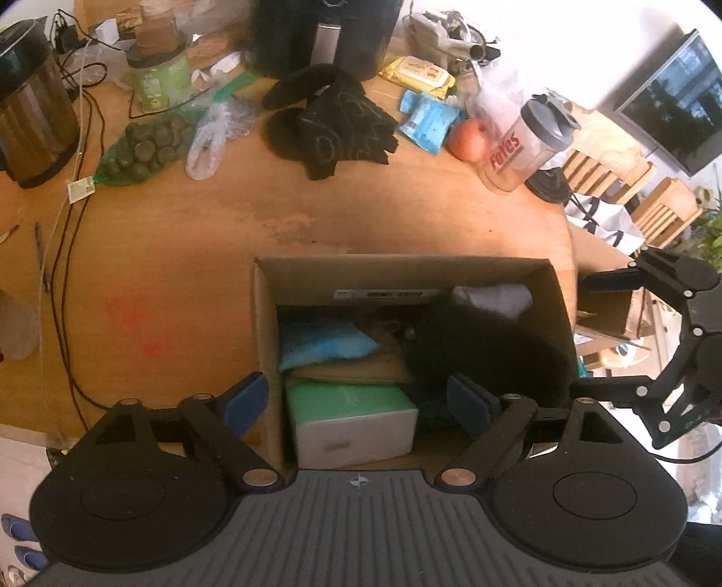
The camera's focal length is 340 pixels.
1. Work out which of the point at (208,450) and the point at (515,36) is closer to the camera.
the point at (208,450)
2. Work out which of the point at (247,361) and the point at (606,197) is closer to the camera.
the point at (247,361)
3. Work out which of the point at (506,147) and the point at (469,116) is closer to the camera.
the point at (506,147)
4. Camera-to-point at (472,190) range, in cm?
around 52.3 cm
